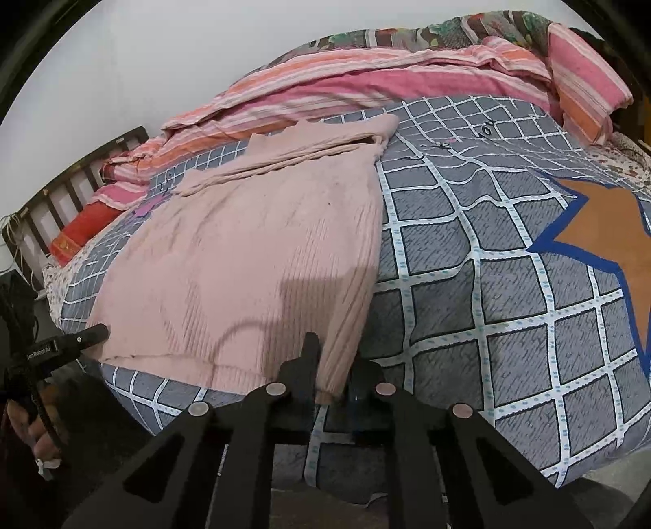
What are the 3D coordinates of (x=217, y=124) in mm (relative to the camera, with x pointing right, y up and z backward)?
(-298, 406, -527)

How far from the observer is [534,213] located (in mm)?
112

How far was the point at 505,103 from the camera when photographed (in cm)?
28.3

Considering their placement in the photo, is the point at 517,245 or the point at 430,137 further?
the point at 430,137

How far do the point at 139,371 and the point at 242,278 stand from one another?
12.5 centimetres

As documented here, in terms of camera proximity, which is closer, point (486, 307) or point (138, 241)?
point (486, 307)

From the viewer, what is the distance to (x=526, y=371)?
80 millimetres

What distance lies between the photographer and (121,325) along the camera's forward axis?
16.9 centimetres

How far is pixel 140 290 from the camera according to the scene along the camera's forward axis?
0.18 m

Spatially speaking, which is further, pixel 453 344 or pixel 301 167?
pixel 301 167

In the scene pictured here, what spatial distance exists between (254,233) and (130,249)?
20.4 cm

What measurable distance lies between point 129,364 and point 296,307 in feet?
0.55

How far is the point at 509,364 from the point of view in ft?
0.28

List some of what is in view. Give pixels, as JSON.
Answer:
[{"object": "slatted headboard", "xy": [61, 191]}, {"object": "red pillow", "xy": [81, 232]}]

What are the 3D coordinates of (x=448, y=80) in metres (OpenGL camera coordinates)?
(0.232, 0.386, -0.338)

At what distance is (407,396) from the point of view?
7.1 centimetres

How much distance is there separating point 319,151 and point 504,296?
27.7 centimetres

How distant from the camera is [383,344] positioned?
111 mm
